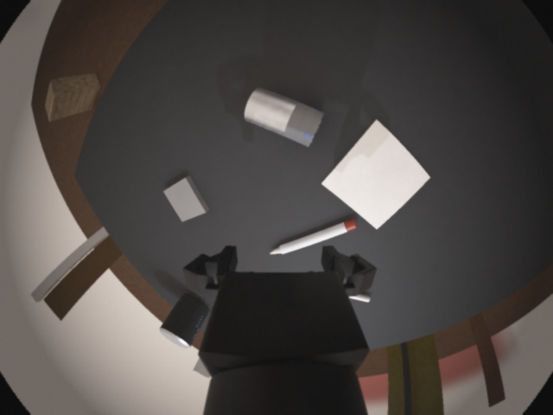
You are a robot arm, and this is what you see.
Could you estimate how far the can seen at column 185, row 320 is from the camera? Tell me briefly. I'd say 32.2cm.
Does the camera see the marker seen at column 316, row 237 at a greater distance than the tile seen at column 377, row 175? Yes.
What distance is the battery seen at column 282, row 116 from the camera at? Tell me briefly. Estimated at 14.6cm.
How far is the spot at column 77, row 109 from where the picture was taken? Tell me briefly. The camera is 106.9cm from the spot at column 77, row 109.
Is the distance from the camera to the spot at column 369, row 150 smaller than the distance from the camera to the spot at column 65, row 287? Yes.
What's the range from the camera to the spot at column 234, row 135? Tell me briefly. About 19.6cm.
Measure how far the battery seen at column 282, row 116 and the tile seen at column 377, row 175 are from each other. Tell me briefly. Estimated: 10.8cm.
